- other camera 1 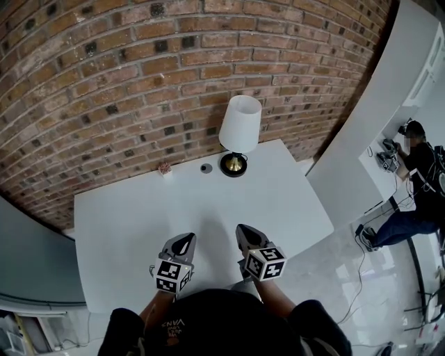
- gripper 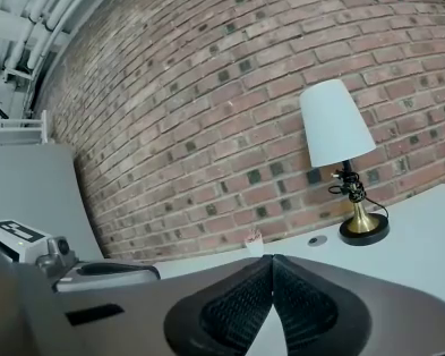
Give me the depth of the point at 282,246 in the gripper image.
490 millimetres.

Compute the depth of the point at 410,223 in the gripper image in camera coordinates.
245 millimetres.

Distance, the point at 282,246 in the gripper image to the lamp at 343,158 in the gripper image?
339 millimetres.

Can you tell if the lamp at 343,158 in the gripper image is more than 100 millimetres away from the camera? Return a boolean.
True

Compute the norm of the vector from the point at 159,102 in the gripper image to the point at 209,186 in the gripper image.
391 millimetres.

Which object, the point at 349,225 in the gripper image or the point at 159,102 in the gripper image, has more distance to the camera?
The point at 159,102 in the gripper image.

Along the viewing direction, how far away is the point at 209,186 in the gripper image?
610 millimetres.

